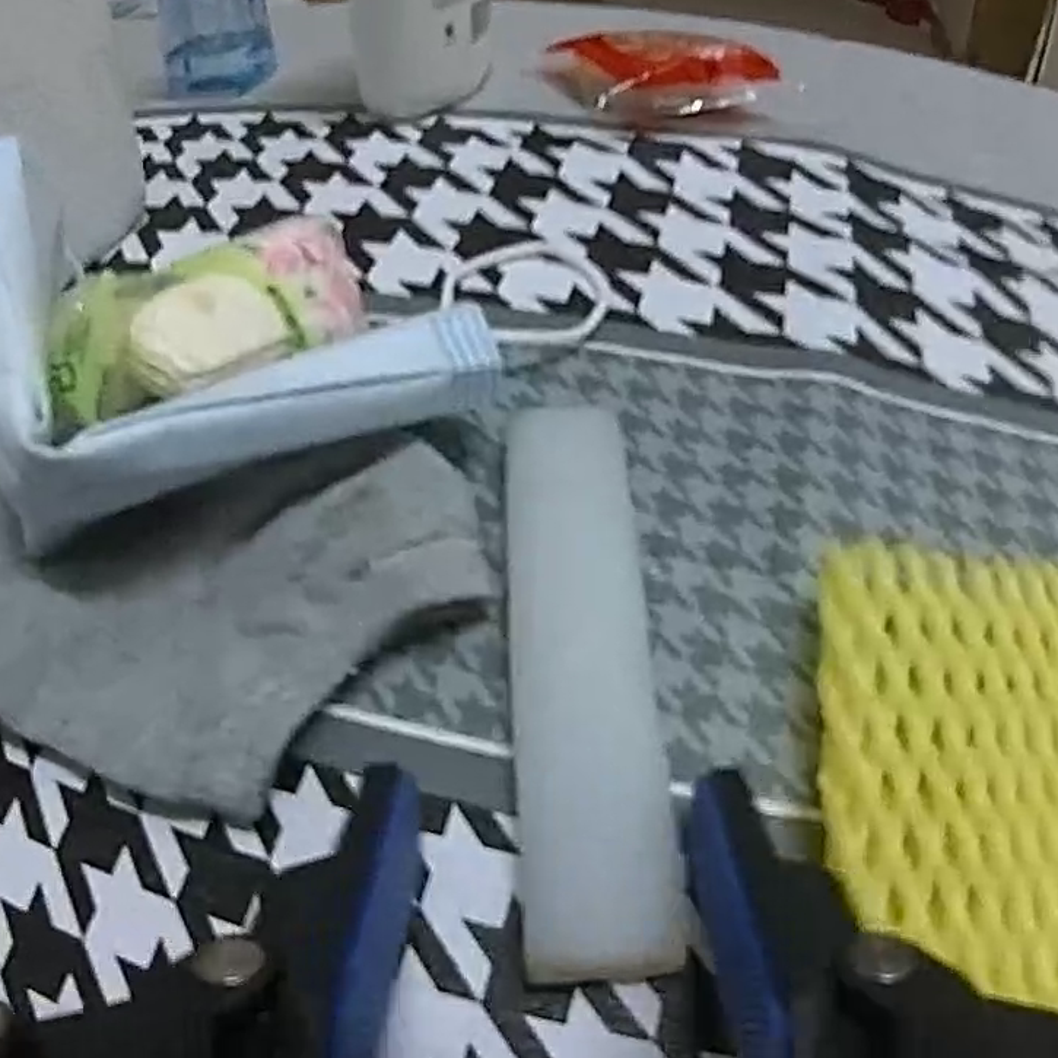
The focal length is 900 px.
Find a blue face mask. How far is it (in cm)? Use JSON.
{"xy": [202, 429], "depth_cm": 13.2}
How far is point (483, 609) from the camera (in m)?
0.156
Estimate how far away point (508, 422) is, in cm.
17.7
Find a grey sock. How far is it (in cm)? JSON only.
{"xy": [143, 648], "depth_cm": 14.0}
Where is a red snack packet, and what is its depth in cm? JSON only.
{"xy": [661, 72], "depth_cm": 27.0}
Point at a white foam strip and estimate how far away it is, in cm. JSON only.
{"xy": [588, 692], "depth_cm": 13.6}
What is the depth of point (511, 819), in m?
0.131
